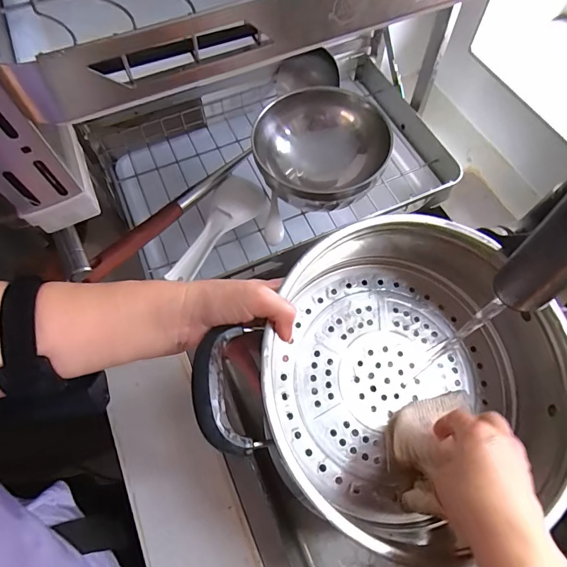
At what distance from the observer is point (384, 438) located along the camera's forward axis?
0.407 m

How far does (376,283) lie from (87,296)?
0.968 ft

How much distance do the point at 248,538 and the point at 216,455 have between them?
81mm

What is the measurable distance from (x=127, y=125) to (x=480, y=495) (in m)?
0.545

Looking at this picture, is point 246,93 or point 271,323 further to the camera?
point 246,93

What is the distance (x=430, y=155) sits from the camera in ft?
1.742

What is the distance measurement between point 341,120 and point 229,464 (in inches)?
15.62

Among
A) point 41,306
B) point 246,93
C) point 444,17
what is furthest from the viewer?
point 246,93

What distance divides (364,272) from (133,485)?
1.066 ft

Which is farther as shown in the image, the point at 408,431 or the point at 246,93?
the point at 246,93

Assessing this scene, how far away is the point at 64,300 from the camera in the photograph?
11.57 inches

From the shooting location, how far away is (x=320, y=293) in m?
0.446

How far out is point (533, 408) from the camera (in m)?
0.394

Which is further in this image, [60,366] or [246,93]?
[246,93]

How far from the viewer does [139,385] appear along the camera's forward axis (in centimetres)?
45.0

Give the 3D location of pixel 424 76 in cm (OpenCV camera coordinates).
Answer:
(17.3, -25.3, 50.5)

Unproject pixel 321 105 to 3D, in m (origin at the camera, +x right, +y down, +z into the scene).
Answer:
(0.045, -0.210, 0.485)

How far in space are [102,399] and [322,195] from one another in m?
0.279

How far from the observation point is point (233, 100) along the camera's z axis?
0.565 metres

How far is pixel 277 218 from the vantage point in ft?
1.600

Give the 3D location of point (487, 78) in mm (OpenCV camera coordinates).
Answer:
(298, -300, 603)

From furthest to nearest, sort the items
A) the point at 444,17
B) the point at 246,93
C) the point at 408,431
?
the point at 246,93
the point at 444,17
the point at 408,431

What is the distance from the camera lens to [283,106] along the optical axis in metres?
0.489
